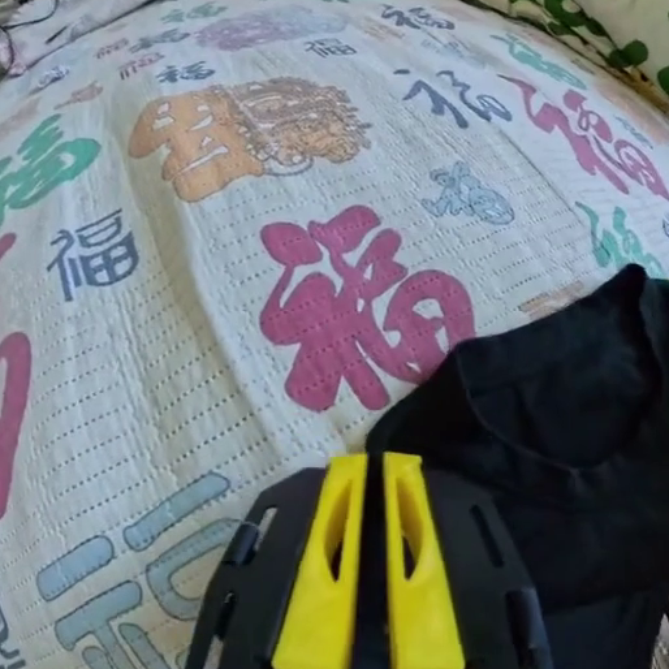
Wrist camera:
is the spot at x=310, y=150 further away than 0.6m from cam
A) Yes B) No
B
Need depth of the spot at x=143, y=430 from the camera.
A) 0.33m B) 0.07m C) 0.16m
C
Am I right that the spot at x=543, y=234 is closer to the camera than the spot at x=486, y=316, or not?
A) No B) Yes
A
